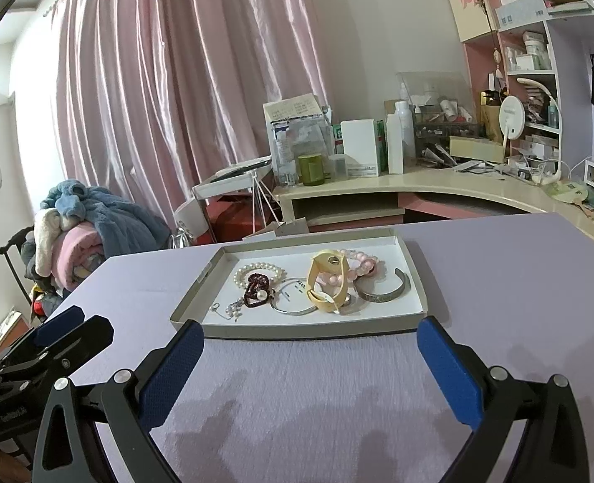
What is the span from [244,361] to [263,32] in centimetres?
118.9

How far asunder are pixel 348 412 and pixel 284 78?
1156 mm

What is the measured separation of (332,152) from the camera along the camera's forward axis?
805 mm

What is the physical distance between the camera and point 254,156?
1.061 m

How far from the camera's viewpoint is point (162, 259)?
1.722ft

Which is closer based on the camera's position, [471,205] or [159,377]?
[159,377]

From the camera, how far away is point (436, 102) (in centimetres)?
83.7

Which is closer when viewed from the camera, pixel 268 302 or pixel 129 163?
pixel 268 302

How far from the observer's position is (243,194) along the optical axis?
975mm

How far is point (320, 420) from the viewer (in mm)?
173

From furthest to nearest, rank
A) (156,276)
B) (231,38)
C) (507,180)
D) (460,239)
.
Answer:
(231,38) > (507,180) > (156,276) > (460,239)

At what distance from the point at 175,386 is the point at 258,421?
0.145m

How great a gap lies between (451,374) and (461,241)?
0.355m

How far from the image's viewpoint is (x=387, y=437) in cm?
14.5

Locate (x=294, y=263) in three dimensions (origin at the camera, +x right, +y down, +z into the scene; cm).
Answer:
(-0.4, 3.3, 39.3)

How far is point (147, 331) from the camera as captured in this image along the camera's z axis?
1.024 ft

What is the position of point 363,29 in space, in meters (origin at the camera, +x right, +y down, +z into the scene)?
(0.273, -0.925, 0.813)
